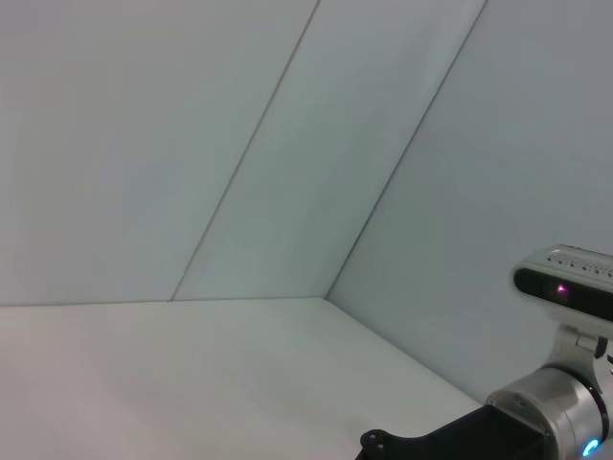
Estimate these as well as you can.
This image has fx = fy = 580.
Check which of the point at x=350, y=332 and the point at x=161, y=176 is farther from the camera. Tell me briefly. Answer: It would be the point at x=350, y=332.
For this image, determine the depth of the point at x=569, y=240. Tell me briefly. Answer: I'd say 80.2 centimeters.
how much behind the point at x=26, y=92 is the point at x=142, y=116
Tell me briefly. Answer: The gap is 8.2 centimeters.
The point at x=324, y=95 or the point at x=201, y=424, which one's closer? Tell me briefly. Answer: The point at x=201, y=424, I think.
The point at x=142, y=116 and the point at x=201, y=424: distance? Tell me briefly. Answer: I get 23.9 centimeters.
